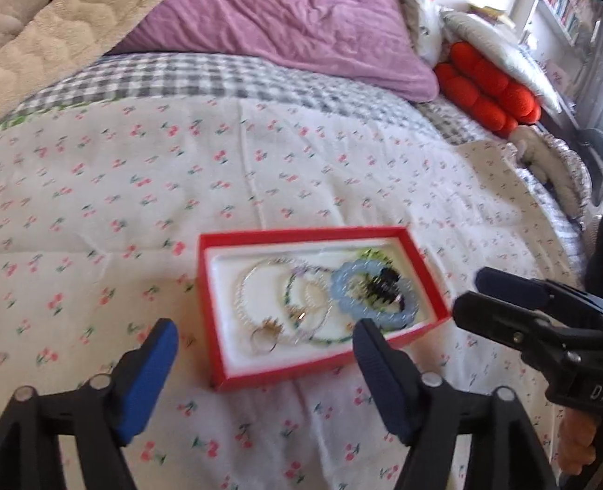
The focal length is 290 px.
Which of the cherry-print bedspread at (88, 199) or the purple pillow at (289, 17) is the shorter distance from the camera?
cherry-print bedspread
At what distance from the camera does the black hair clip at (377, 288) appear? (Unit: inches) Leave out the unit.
8.0
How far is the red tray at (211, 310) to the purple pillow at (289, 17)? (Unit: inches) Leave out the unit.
22.7
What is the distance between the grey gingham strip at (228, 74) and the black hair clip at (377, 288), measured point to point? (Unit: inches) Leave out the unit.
13.4
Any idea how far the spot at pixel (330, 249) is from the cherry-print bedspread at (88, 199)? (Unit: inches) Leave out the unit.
8.3
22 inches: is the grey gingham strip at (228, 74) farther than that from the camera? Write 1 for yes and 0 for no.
0
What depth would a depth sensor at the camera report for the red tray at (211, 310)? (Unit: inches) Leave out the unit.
5.8
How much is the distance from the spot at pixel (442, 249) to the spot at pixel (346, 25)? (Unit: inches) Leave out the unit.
20.7
